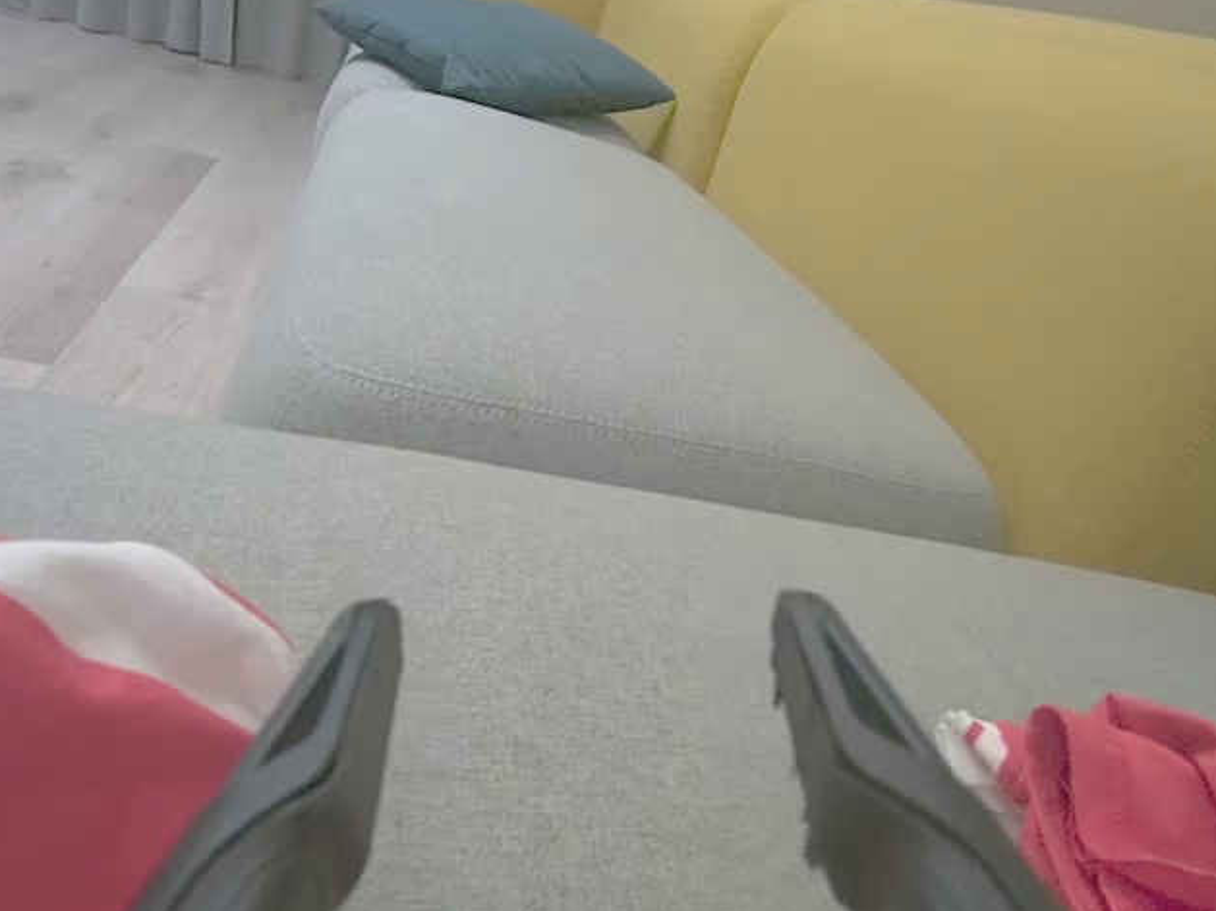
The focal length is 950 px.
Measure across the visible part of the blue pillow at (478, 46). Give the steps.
Physical span ≈ 65.9 cm
Edge pixels: (318, 5), (672, 97)
Span in the image = √((672 − 318)² + (97 − 5)²) = 366 px
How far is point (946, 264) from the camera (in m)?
0.896
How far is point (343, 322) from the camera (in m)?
0.601
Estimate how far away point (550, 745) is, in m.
0.264
